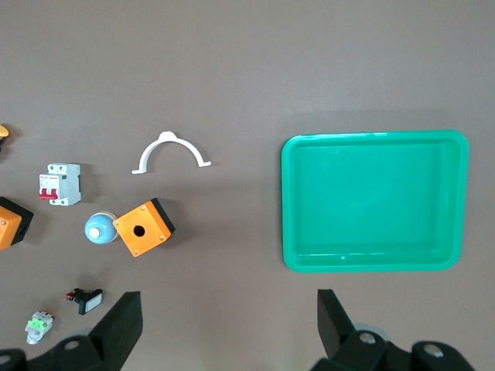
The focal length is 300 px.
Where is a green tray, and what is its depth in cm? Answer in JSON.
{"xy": [373, 200], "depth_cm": 57.8}
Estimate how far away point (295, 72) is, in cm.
54.6
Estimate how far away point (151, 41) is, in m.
0.548
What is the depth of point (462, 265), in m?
0.591
